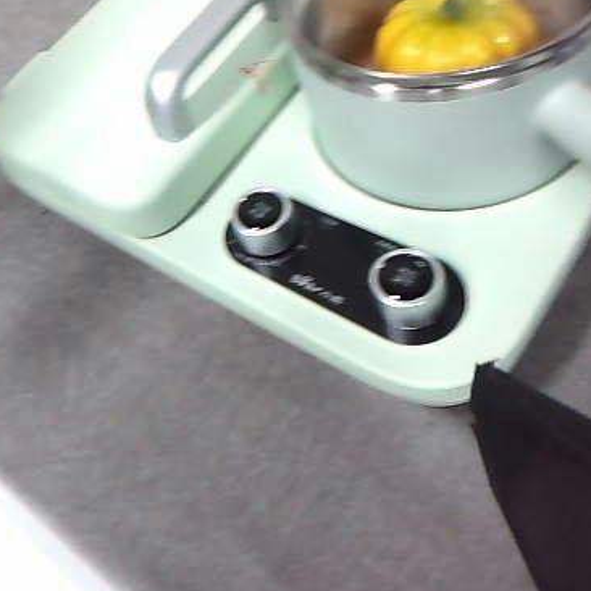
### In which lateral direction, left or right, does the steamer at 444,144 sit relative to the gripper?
right

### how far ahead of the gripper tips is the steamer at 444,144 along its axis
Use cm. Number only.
22.0

